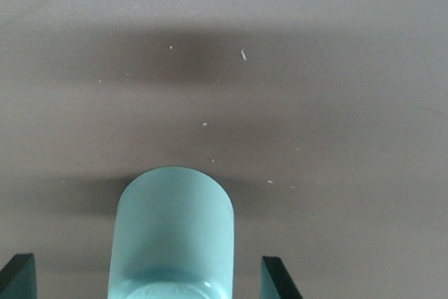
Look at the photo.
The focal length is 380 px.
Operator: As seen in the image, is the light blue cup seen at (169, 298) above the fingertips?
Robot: no
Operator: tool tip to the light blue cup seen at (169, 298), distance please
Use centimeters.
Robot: 1.5 cm
